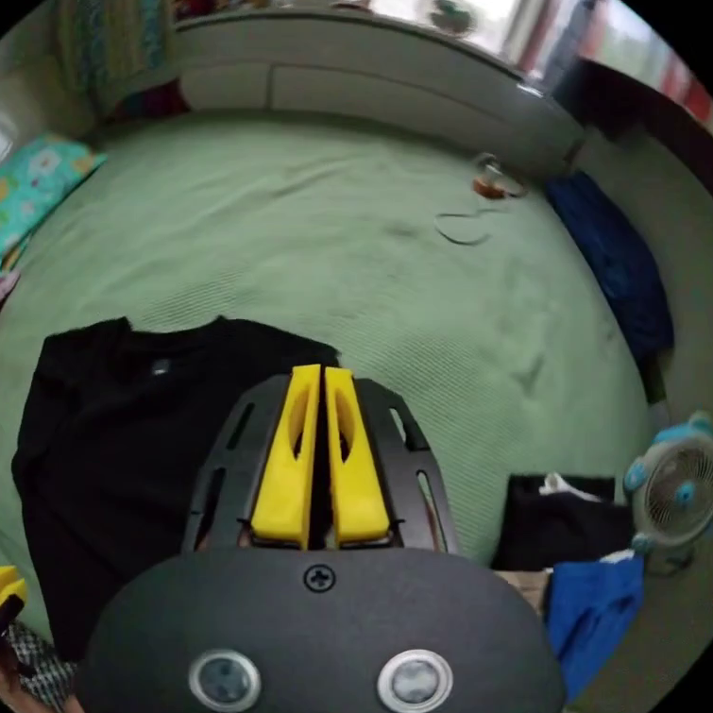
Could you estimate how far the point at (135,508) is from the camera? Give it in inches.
approximately 8.6 inches
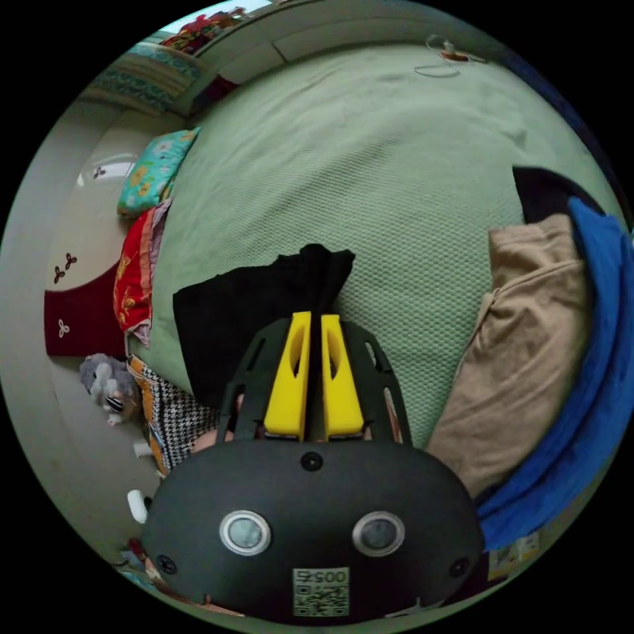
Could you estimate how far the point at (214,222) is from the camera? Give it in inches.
approximately 16.1 inches
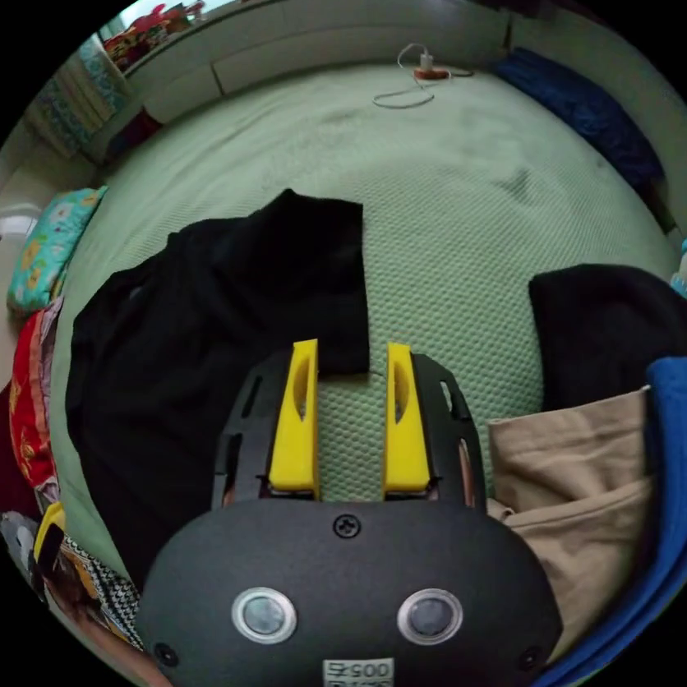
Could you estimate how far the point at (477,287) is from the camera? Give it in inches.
approximately 8.2 inches
